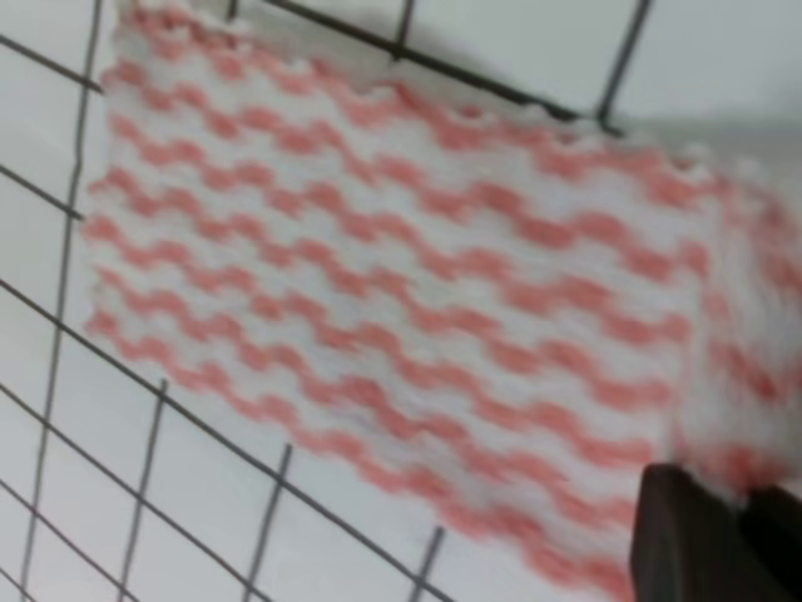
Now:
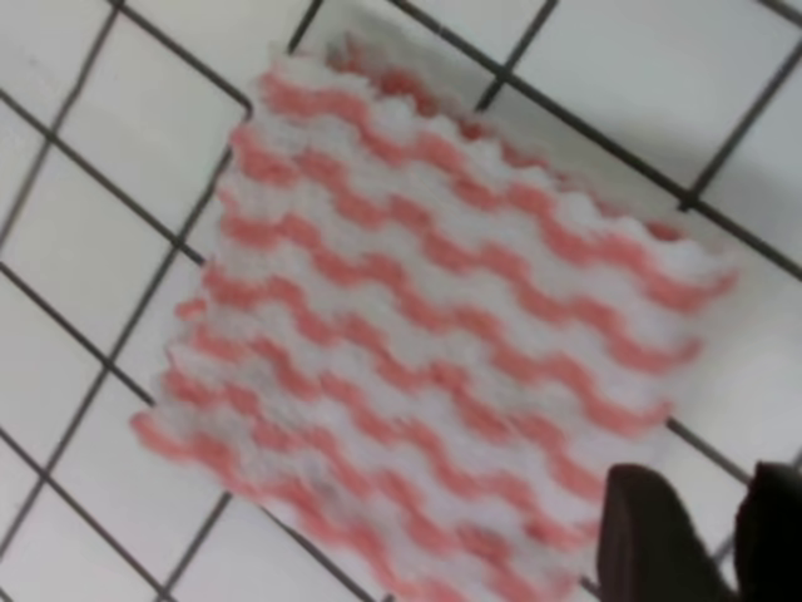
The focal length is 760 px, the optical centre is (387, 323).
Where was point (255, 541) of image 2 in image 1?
[201, 442]
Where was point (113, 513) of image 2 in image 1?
[107, 441]
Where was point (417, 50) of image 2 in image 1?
out of view
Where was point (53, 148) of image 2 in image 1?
out of view
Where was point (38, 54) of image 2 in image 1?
out of view
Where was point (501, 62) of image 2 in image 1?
out of view
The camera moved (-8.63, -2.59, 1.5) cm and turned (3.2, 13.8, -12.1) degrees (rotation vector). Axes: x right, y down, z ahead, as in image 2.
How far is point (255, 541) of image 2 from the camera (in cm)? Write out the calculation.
Same point in image 1: (201, 442)
Lens distortion: small
Corrected for the turn = (201, 442) rotated by (-3.2, -13.8, 12.1) degrees = (-40, 433)
Parallax in x = -40 - 255 = -295 px
Pixels from centre = -40 - 387 = -427 px
Depth = (focal length * move right - pixels from centre * move ahead) / parallax = (760 * (-8.63) - (-427) * 1.5) / (-295) = (-6558.8 - (-640.5)) / (-295) = -5918.3 / (-295) = 20.1 cm
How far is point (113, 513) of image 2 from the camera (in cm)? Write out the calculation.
Same point in image 1: (107, 441)
Lens distortion: small
Corrected for the turn = (107, 441) rotated by (-3.2, -13.8, 12.1) degrees = (-156, 412)
Parallax in x = -156 - 113 = -269 px
Pixels from centre = -156 - 387 = -543 px
Depth = (focal length * move right - pixels from centre * move ahead) / parallax = (760 * (-8.63) - (-543) * 1.5) / (-269) = (-6558.8 - (-814.5)) / (-269) = -5744.3 / (-269) = 21.4 cm
